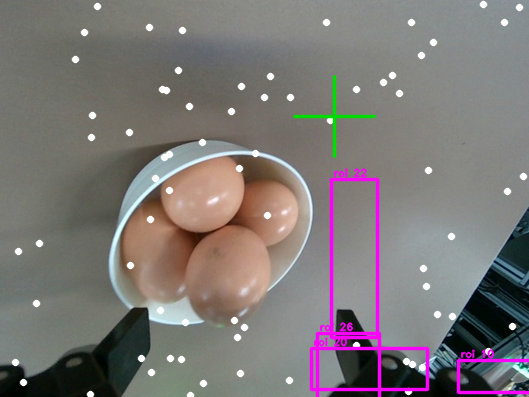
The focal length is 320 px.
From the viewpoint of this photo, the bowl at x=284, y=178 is 188 mm away.
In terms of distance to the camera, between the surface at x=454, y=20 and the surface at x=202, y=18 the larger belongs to the surface at x=454, y=20.
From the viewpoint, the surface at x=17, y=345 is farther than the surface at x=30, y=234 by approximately 30 mm.
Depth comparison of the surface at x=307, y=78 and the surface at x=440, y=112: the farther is the surface at x=440, y=112.
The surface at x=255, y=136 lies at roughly 206 mm from the camera.
